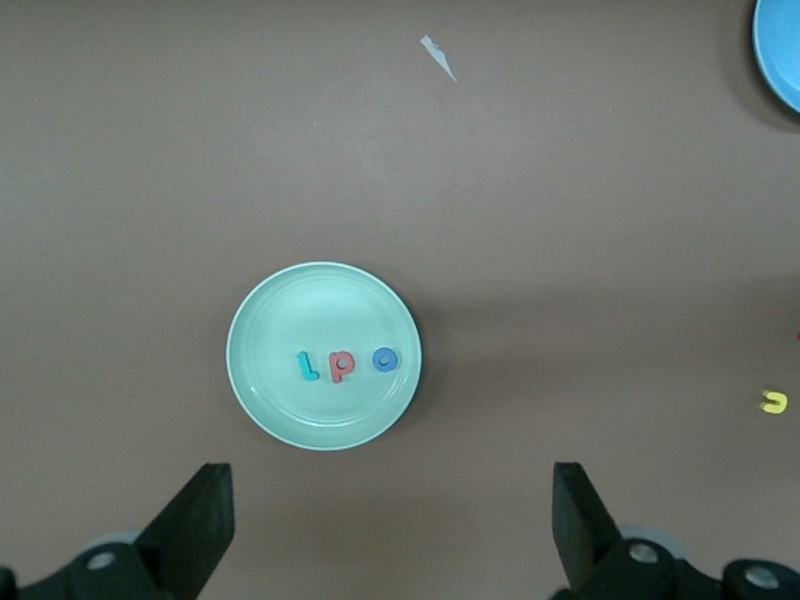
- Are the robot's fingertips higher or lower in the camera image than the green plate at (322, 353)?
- lower
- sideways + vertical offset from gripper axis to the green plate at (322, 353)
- left: 10.2 cm, down: 6.2 cm
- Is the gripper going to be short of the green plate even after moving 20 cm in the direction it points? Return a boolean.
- true
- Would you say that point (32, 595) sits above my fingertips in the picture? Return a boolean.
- false
